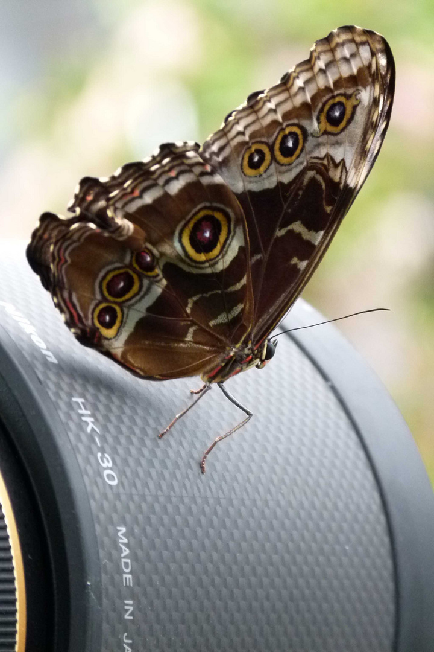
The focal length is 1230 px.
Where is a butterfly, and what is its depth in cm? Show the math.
Location: (222, 221)
Edge pixels: (82, 342), (391, 62)
Size in the image = sqrt((391 - 82)**2 + (342 - 62)**2) = 417 px
Real size ~ 7.6 cm
Distance from the camera = focal length * real size / size in the image = 1230 * 7.6 / 417 = 22.4 cm
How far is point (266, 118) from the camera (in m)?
0.224
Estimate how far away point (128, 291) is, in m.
0.225
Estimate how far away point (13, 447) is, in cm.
19.4
